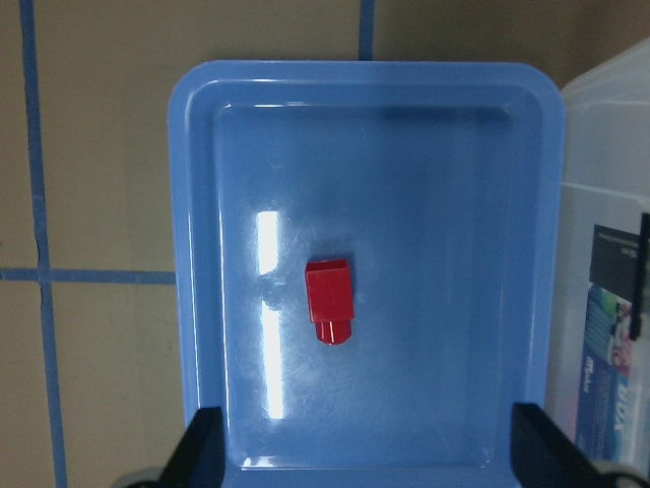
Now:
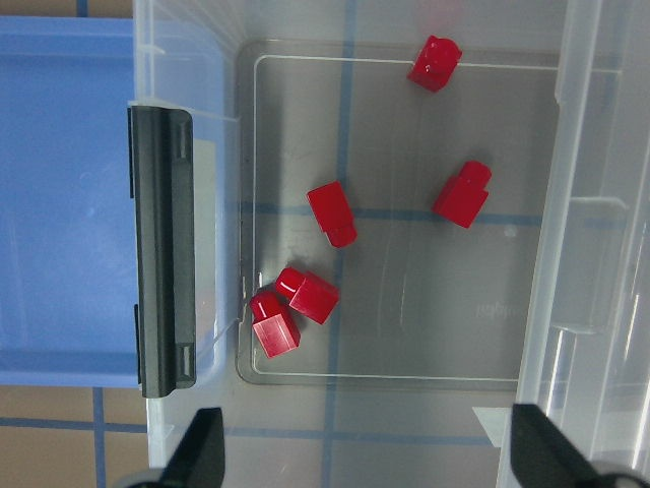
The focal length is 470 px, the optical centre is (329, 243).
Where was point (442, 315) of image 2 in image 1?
out of view
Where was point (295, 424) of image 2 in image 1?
out of view
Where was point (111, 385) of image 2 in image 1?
out of view
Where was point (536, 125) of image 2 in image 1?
out of view
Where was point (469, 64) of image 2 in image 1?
out of view
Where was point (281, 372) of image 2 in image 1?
out of view
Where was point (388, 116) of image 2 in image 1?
out of view
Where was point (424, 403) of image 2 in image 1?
out of view
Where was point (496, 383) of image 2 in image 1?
out of view
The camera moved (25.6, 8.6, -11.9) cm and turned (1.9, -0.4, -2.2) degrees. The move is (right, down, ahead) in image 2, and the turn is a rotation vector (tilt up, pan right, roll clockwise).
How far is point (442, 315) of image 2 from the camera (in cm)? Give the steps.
In image 1: out of view, so can't triangulate
Depth ≈ 45.2 cm
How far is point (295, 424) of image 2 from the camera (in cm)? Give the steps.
In image 1: out of view, so can't triangulate
Depth ≈ 46.5 cm
